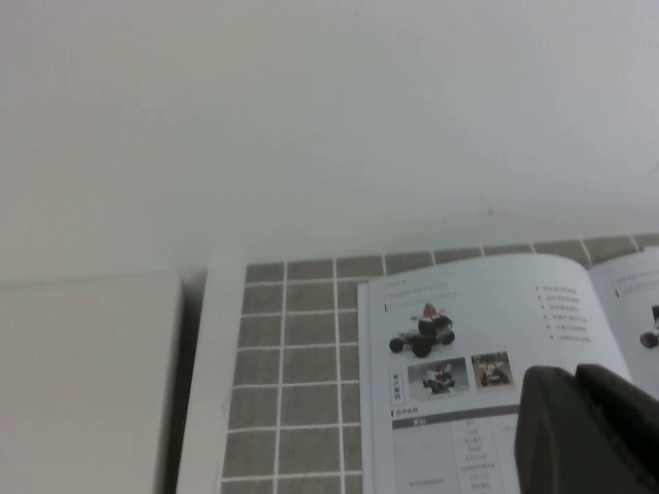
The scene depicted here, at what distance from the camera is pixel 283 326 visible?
586 mm

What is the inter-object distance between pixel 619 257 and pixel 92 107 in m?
0.481

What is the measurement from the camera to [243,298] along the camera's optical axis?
0.617 meters

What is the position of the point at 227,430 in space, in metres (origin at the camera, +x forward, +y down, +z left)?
(0.506, 0.143, 0.080)

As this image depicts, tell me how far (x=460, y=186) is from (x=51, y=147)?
34.2 centimetres

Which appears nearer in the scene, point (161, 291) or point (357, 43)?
point (357, 43)

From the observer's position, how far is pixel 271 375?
0.545 m

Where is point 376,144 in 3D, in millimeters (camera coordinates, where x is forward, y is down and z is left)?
(509, -91, -42)

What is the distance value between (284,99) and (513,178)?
8.34 inches

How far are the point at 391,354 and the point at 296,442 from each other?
0.114m

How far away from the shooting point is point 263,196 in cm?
54.7

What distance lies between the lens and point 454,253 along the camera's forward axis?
2.039 feet

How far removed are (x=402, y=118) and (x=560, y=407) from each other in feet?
1.378

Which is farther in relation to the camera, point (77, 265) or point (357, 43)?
point (77, 265)

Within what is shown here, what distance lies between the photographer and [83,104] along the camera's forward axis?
1.553 feet

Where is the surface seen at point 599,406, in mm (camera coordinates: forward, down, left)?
(93, 22, -41)

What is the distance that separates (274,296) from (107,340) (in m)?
0.162

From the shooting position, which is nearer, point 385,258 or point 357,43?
point 357,43

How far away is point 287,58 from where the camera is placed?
45.0 centimetres

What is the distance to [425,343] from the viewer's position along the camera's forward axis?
545 millimetres

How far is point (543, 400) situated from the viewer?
0.100 meters
